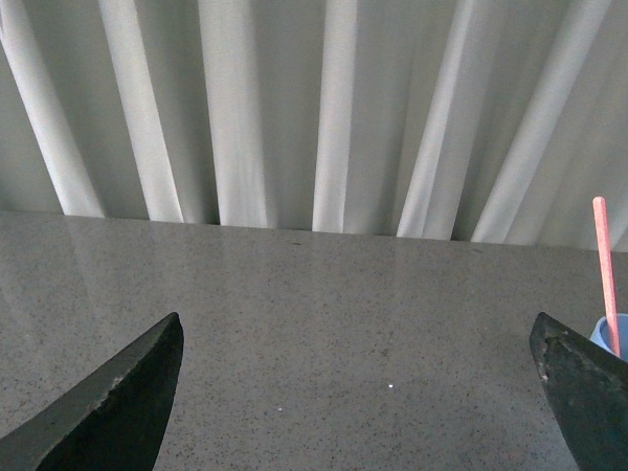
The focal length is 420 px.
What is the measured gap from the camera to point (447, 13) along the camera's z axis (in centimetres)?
50.0

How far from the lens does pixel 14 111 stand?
24.66 inches

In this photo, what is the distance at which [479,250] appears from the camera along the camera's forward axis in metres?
0.643

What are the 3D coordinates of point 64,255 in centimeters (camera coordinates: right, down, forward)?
(-36.9, 3.0, 61.1)

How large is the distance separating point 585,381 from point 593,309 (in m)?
0.544

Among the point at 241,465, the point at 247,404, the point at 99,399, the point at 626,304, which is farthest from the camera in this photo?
the point at 626,304

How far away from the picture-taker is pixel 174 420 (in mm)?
380

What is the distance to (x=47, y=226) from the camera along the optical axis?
686 mm

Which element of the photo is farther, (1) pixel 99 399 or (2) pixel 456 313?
(2) pixel 456 313

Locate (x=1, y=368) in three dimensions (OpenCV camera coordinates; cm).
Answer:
(-32.4, 13.8, 42.6)

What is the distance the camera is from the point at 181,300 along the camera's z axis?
0.526 metres

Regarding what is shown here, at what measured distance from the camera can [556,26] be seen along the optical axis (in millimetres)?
495

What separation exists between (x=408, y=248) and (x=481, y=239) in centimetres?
12.3

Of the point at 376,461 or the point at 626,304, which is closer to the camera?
the point at 376,461

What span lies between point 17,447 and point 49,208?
0.801 metres

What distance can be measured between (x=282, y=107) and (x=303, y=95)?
3.4 centimetres

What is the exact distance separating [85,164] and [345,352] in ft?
1.658

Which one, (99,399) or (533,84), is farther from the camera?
(533,84)

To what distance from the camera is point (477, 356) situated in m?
0.455

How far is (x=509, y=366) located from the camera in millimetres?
442

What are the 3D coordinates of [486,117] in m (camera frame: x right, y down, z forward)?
(0.234, -0.160, 0.568)

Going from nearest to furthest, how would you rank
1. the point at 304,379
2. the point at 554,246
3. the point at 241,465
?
the point at 241,465, the point at 304,379, the point at 554,246

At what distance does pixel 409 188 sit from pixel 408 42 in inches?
7.94
